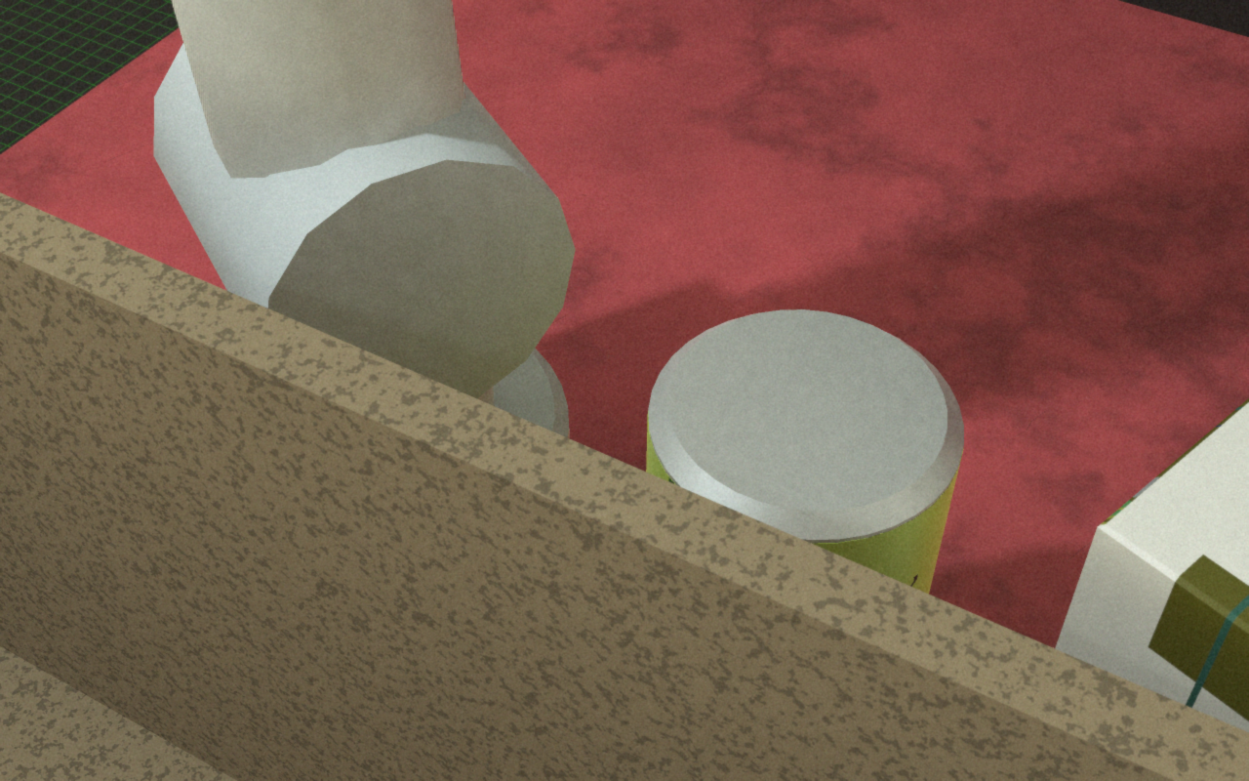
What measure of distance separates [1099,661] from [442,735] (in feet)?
0.436

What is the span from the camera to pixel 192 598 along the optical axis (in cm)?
34.1

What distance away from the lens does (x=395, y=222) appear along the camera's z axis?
1.129ft

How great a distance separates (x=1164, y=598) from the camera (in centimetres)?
24.0

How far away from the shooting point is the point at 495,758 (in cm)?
31.5

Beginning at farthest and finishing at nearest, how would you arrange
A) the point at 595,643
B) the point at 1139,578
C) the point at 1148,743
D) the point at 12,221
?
1. the point at 12,221
2. the point at 595,643
3. the point at 1139,578
4. the point at 1148,743

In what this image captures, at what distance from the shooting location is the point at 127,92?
24.11 inches

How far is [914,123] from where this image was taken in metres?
0.602

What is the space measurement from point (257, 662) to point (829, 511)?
131 millimetres

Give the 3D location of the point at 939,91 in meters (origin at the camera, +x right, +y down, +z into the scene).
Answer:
(0.123, -0.117, 0.617)

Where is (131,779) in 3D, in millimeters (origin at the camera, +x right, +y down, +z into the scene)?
(-125, 98, 399)

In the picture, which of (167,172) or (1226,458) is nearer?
(1226,458)

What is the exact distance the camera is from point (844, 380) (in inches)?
13.10

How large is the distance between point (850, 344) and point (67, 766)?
0.226 metres

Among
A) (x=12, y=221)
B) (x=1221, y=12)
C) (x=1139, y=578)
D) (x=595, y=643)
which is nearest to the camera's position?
(x=1139, y=578)

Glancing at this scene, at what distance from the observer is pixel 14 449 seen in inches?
13.35

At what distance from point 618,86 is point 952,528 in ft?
0.799

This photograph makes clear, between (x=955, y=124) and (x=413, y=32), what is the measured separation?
320 mm

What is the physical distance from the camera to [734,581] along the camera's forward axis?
23.5 centimetres

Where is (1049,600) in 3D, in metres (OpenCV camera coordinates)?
(0.120, 0.059, 0.444)

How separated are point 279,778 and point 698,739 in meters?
0.153

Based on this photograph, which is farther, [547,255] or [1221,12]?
[1221,12]

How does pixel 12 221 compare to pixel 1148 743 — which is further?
pixel 12 221
